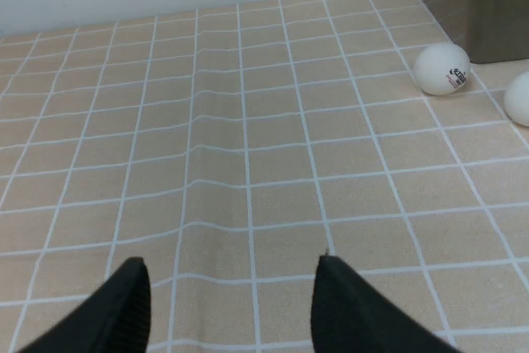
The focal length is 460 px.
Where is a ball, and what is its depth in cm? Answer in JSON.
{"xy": [441, 68], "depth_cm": 35.1}
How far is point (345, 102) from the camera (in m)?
0.385
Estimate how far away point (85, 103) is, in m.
0.440
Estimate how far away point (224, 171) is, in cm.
34.4
